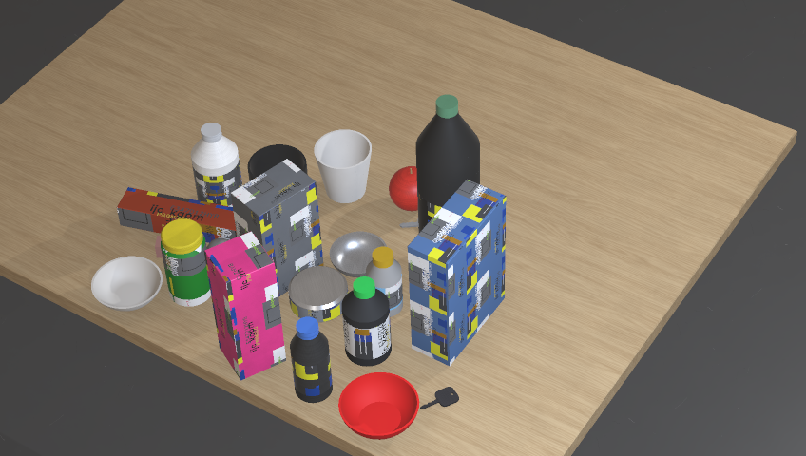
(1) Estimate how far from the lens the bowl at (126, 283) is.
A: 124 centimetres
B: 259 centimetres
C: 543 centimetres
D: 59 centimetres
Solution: B
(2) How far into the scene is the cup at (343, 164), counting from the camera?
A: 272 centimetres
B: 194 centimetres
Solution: A
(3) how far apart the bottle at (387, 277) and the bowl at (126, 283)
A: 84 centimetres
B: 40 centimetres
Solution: B
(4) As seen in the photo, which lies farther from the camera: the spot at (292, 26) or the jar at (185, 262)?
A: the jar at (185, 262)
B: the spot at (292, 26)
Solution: B
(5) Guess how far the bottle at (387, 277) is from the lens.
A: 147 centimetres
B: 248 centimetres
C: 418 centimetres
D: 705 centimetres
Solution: B
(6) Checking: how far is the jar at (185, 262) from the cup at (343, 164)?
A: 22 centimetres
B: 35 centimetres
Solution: B
